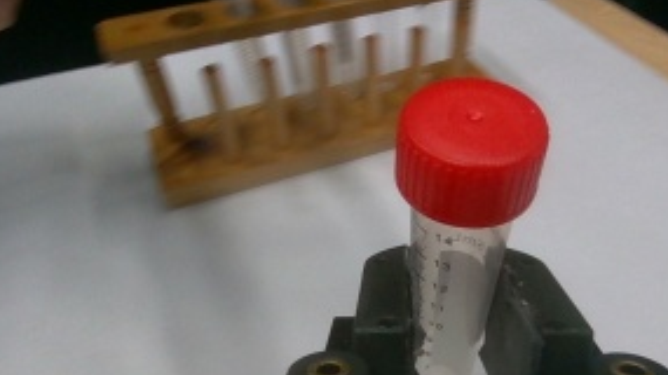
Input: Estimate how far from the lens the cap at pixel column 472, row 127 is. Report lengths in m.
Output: Close to 0.060m.
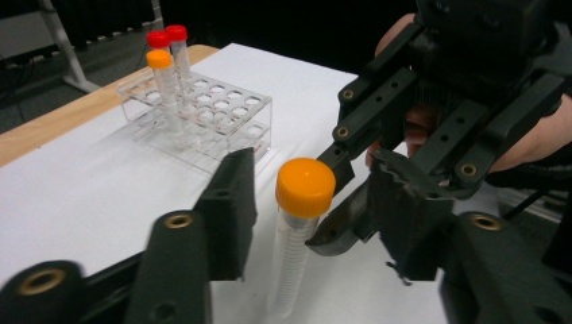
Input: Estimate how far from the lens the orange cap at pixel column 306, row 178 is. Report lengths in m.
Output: Close to 0.109m.
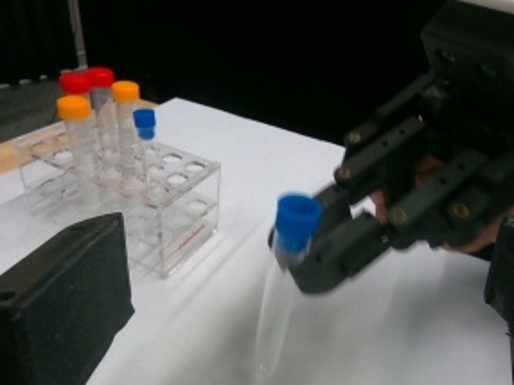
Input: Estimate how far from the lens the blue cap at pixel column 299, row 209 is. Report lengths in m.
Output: Close to 0.149m.
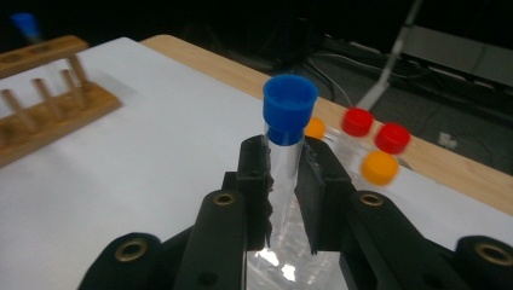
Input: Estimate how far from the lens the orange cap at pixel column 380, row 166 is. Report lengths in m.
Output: Close to 0.158m.
